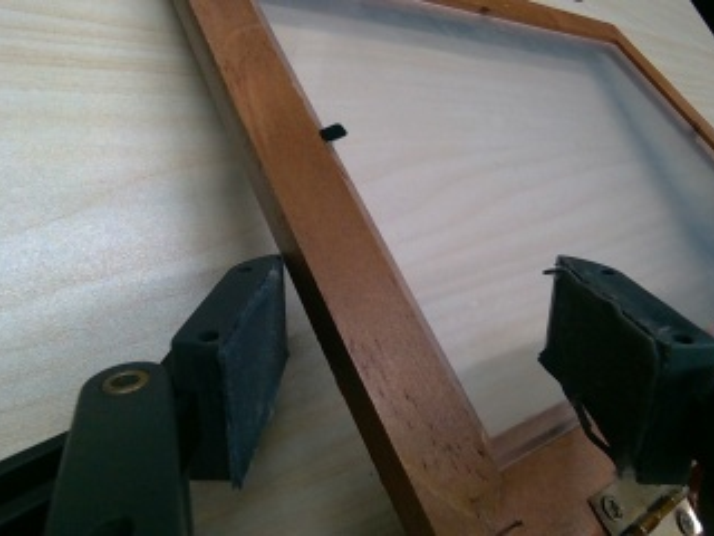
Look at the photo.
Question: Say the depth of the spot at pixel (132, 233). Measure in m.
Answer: 0.115 m

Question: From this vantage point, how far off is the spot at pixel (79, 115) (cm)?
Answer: 12.1 cm

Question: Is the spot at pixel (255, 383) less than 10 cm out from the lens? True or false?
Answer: True

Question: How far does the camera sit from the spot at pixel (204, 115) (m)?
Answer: 0.138 m

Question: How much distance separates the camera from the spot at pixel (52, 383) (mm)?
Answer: 96 mm

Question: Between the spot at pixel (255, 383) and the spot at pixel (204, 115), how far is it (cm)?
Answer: 9.1 cm

